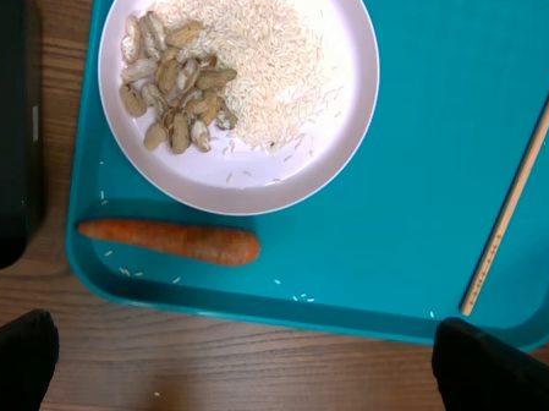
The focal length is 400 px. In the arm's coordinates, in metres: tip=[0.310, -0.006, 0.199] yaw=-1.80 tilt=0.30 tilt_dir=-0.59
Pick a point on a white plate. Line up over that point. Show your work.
White plate: pixel (247, 182)
Where the gripper would land: (216, 191)
Gap right in the image ≈ 0.022 m
Gap up in the image ≈ 0.005 m
Image right, in the arm's axes = (cos(yaw), sin(yaw)) = (cos(-1.80), sin(-1.80)) = (-0.227, -0.974)
Image up, in the arm's axes = (-sin(yaw), cos(yaw)) = (0.974, -0.227)
Move = gap right · image right + gap up · image up = 0.022 · (-0.227, -0.974) + 0.005 · (0.974, -0.227) = (0.000, -0.023) m
New position = tip + move = (0.310, -0.006) + (0.000, -0.023) = (0.310, -0.029) m
Distance to move = √(0.000² + (-0.023)²) = 0.023 m
Lined up to begin with (within 0.02 m)? 0.023 ≥ 0.02, so no
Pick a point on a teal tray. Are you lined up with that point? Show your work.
Teal tray: pixel (372, 250)
Where the gripper would land: (216, 191)
Gap right in the image ≈ 0.124 m
Gap up in the image ≈ -0.050 m
Image right, in the arm's axes = (cos(yaw), sin(yaw)) = (cos(-1.80), sin(-1.80)) = (-0.227, -0.974)
Image up, in the arm's axes = (-sin(yaw), cos(yaw)) = (0.974, -0.227)
Move = gap right · image right + gap up · image up = 0.124 · (-0.227, -0.974) + (-0.050) · (0.974, -0.227) = (-0.077, -0.109) m
New position = tip + move = (0.310, -0.006) + (-0.077, -0.109) = (0.233, -0.115) m
Distance to move = √((-0.077)² + (-0.109)²) = 0.133 m
Lined up (within 0.02 m)? 0.133 ≥ 0.02, so no
